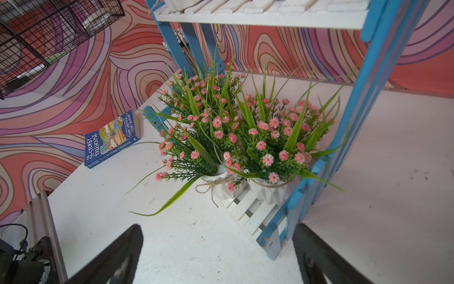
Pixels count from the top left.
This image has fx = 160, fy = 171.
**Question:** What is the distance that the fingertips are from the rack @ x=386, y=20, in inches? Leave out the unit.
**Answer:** 5.3

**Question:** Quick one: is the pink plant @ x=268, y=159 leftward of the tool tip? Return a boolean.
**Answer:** false

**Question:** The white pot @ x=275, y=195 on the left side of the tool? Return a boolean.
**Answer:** false

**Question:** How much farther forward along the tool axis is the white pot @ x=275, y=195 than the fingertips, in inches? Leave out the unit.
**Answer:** 4.9

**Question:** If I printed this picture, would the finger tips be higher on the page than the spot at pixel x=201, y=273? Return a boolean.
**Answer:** true

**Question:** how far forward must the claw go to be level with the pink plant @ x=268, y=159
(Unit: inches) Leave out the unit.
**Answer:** 3.0

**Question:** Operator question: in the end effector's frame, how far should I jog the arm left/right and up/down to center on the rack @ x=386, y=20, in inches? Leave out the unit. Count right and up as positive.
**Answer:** [3.2, 4.0]

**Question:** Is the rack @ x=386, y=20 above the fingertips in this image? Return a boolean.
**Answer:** true

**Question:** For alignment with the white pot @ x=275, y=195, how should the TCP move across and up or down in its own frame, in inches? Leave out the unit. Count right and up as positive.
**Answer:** [3.4, -3.7]

